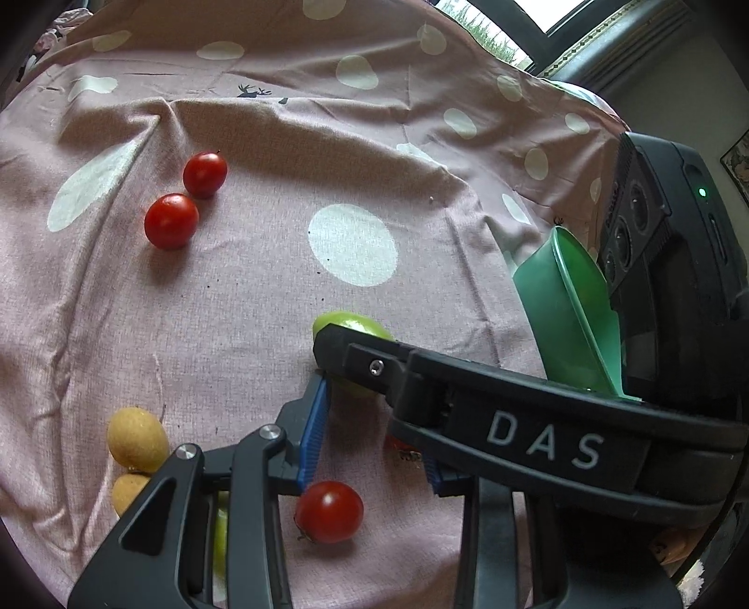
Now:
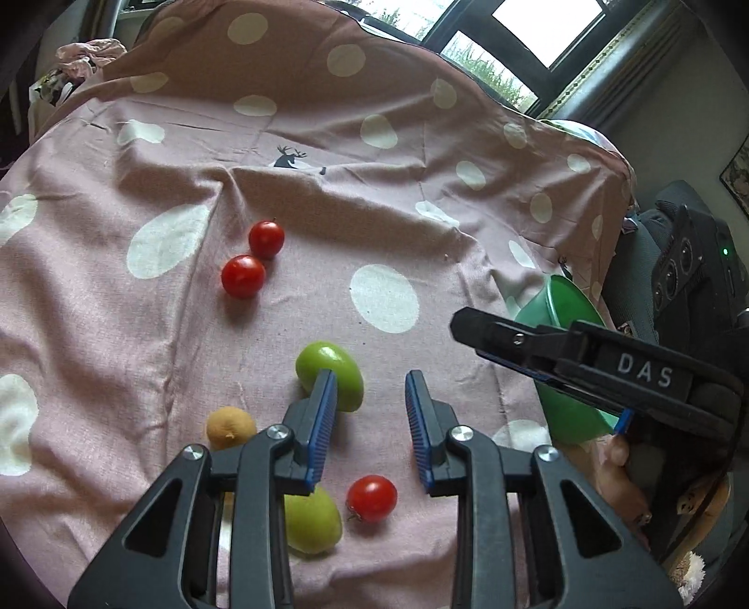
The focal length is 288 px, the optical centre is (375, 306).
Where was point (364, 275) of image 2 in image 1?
[328, 215]
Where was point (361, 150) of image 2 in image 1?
[336, 89]
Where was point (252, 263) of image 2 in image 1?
[182, 203]
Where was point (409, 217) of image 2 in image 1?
[387, 152]
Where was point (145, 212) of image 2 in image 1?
[77, 161]
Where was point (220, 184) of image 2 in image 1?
[156, 117]
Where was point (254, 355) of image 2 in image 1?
[176, 317]
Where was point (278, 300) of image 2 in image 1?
[213, 247]
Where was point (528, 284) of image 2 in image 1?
[524, 240]
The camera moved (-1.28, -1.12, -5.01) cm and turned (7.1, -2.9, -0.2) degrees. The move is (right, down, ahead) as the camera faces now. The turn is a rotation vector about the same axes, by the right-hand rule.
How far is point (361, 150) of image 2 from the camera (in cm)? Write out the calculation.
In image 1: (336, 89)
Lens distortion: too large to triangulate
Estimated depth ~ 35.9 cm
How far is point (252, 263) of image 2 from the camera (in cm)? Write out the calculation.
In image 1: (182, 203)
Lens distortion: too large to triangulate
Estimated depth ~ 17.0 cm
